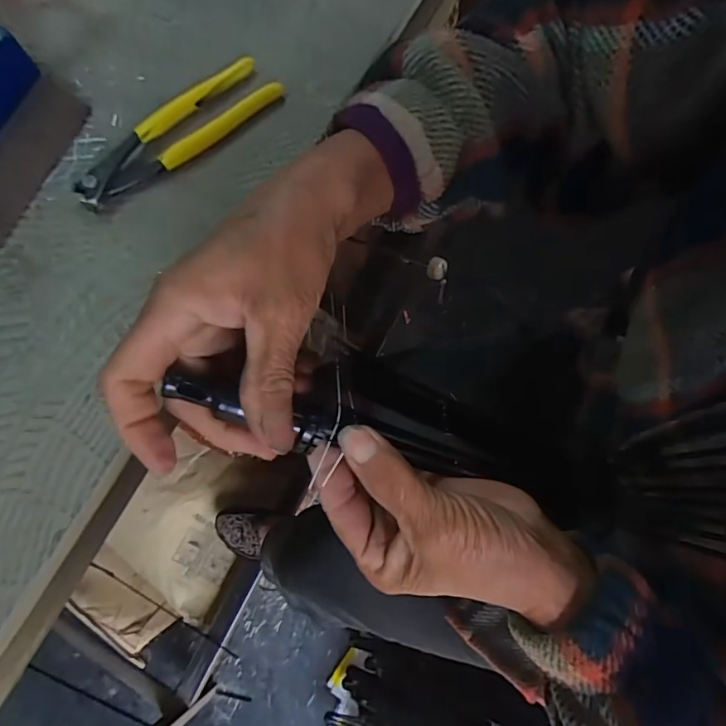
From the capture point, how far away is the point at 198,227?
0.331 meters

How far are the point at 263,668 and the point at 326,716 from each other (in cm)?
15.2

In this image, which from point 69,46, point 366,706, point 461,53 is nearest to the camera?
point 461,53

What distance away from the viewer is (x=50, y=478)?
0.278 meters

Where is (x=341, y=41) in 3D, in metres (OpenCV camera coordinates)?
(-0.017, -0.255, 0.379)

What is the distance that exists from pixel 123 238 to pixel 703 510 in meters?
0.371

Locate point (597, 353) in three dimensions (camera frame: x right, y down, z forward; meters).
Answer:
(0.200, -0.008, 0.406)

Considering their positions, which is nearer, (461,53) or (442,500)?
(442,500)

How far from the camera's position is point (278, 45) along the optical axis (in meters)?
0.383

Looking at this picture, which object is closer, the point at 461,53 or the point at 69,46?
the point at 461,53

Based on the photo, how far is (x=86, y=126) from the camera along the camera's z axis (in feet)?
1.228

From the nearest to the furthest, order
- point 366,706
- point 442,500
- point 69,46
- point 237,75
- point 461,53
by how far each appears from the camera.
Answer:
1. point 442,500
2. point 461,53
3. point 237,75
4. point 69,46
5. point 366,706

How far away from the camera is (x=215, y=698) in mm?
949

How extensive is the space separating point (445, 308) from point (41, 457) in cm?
101.0

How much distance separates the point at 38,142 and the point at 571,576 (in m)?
0.461

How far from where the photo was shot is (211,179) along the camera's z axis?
0.345 m

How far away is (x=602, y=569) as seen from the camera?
0.220 metres

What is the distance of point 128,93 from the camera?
0.388 m

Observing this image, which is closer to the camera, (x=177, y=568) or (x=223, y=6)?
(x=223, y=6)

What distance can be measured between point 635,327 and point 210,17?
41.8 centimetres

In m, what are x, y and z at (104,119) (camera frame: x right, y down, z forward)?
(-0.205, -0.193, 0.378)

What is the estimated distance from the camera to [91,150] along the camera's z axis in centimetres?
36.9

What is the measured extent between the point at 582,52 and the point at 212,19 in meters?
0.324
